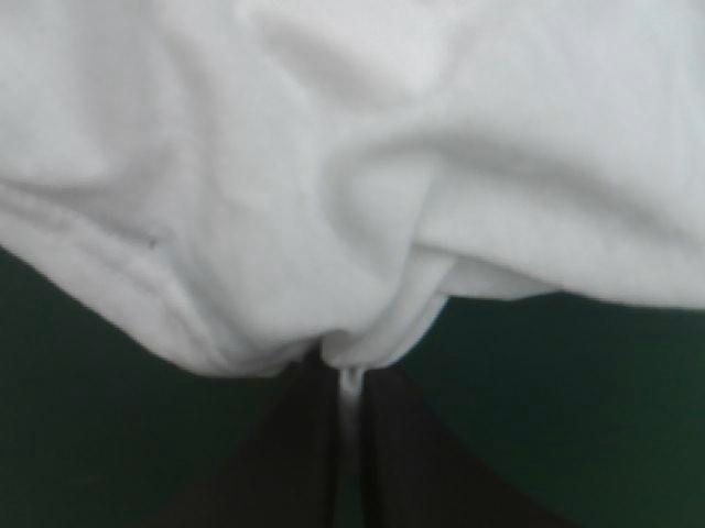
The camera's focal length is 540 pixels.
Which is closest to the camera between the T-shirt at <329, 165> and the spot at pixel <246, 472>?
The spot at pixel <246, 472>.
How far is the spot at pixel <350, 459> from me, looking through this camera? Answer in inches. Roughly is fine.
About 4 in.
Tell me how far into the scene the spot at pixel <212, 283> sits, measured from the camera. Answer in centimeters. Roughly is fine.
About 10 cm.
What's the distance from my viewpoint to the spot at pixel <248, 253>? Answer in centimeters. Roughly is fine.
About 10 cm.
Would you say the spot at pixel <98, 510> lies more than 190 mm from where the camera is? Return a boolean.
False
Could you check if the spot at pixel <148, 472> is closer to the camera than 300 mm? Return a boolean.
True
